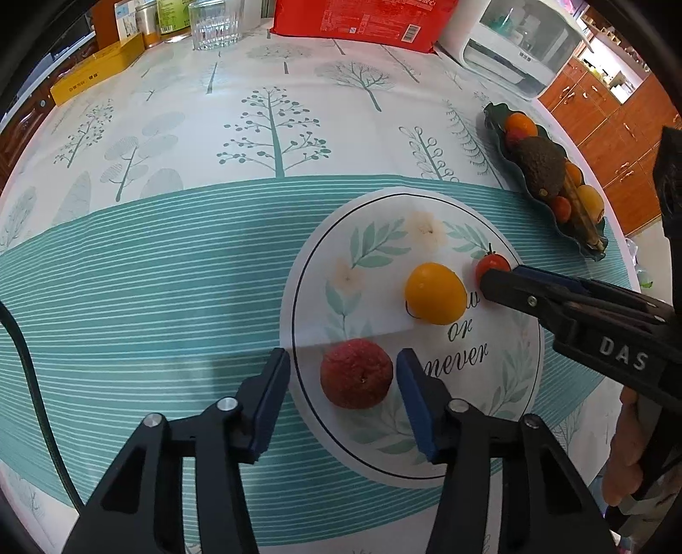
The actual distance between the yellow tomato near column 435, row 293 and the dark green leaf dish near column 494, row 124 is close to 24 cm.
The rough red lychee near column 356, row 374 and the white floral plate near column 524, row 323 are 15 cm apart.
The z-distance from the camera to point column 378, row 470 is 12 cm.
When the yellow tomato near column 435, row 293 and the rough red lychee near column 356, row 374 are compared by distance to the camera, the closer is the rough red lychee.
The image puts the white floral plate near column 524, row 323 at a depth of 17 cm.
Comparing point column 464, row 368 and the dark green leaf dish near column 494, row 124, the more distant object is the dark green leaf dish near column 494, row 124.
